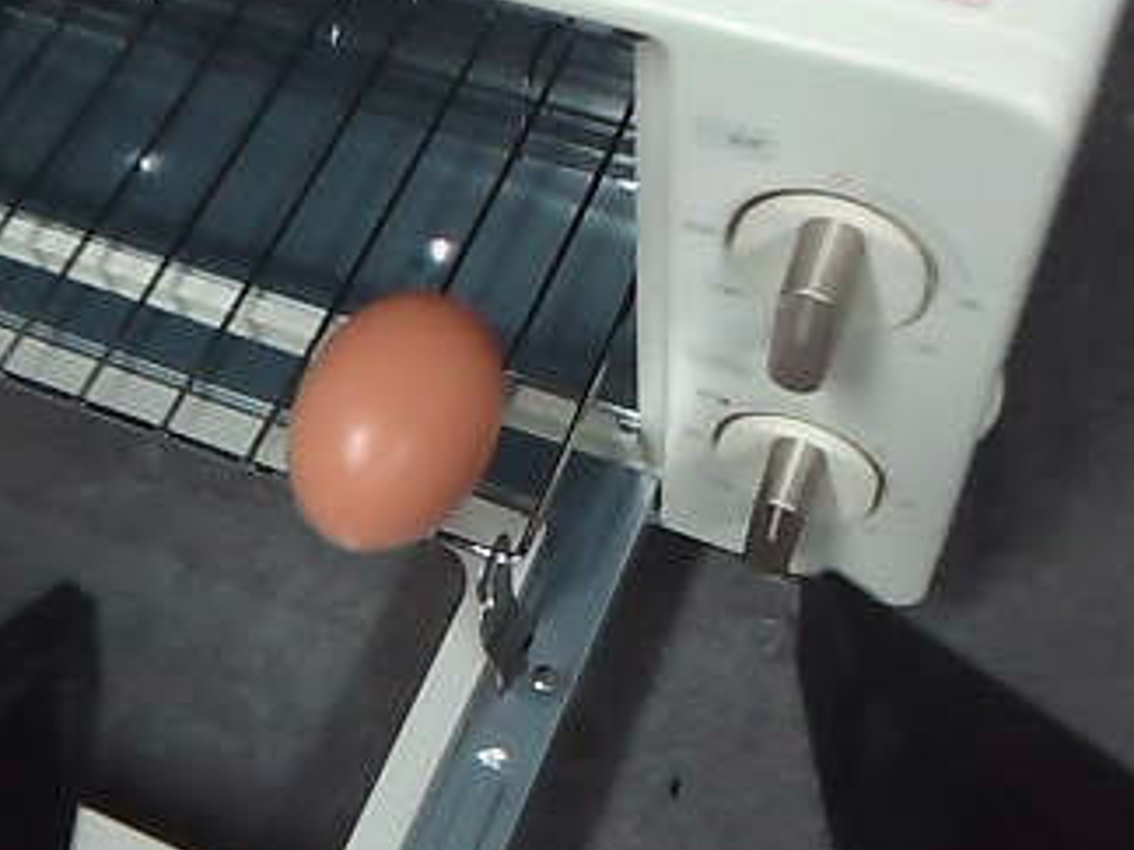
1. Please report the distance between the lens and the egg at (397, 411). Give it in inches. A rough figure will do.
~12 inches
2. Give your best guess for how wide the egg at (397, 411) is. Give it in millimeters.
~41 millimeters
